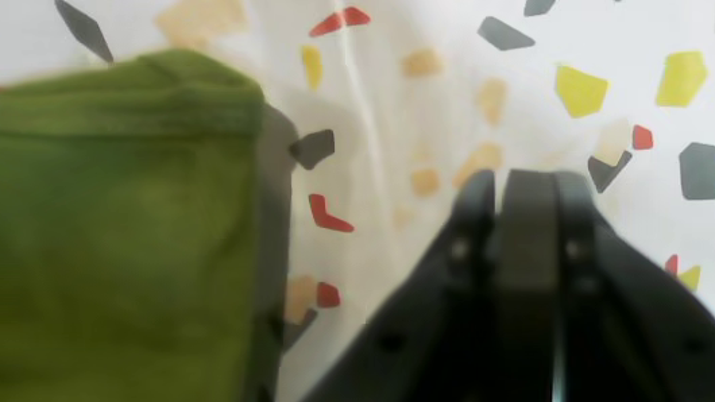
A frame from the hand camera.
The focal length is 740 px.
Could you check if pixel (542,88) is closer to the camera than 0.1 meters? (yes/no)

no

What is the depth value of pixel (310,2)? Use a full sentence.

The depth of pixel (310,2) is 0.180 meters.

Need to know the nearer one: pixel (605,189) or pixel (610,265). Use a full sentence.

Checking pixel (605,189) against pixel (610,265), the one with less depth is pixel (610,265).

